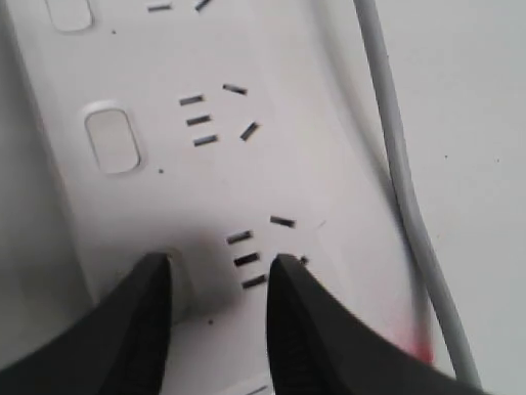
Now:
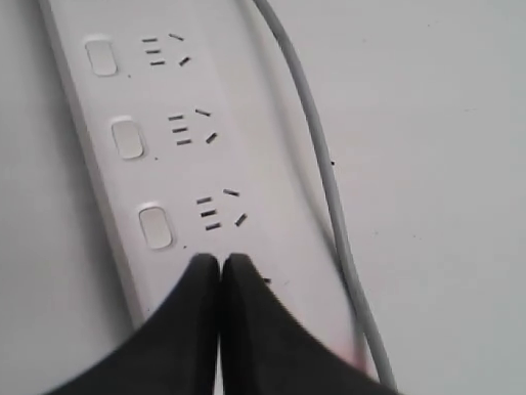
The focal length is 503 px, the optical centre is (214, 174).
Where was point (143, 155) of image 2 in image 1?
[92, 27]
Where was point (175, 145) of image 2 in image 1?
[145, 13]
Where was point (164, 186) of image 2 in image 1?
[127, 77]
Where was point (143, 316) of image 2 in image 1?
[92, 279]
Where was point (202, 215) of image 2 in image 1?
[188, 123]
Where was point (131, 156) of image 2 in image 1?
[72, 28]
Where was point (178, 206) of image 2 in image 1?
[150, 109]
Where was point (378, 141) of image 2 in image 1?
[452, 29]
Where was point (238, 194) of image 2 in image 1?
[247, 93]
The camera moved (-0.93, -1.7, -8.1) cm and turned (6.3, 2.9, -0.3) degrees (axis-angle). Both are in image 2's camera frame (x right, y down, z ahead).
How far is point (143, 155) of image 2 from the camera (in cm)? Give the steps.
Match in image 1: (92, 27)
Lens distortion: small
With the camera's turn undone = (92, 27) rotated by (-6.3, -2.9, 0.3) degrees = (69, 83)
Shift in x = 69 - 143 = -74 px
Pixels from centre = 69 - 214 = -145 px
Depth = (focal length × move right - pixels from centre × move ahead) / shift = (503 × (-0.93) - (-145) × (-8.1)) / (-74) = (-467.79 - 1174.5) / (-74) = -1642.29 / (-74) = 22.2 cm
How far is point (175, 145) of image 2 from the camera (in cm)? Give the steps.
Match in image 1: (145, 13)
Lens distortion: small
With the camera's turn undone = (145, 13) rotated by (-6.3, -2.9, 0.3) degrees = (122, 71)
Shift in y = 71 - 145 = -74 px
Pixels from centre = 71 - 174 = -103 px
Depth = (focal length × move down - pixels from centre × move ahead) / shift = (503 × (-1.7) - (-103) × (-8.1)) / (-74) = (-855.1 - 834.3) / (-74) = -1689.4 / (-74) = 22.8 cm
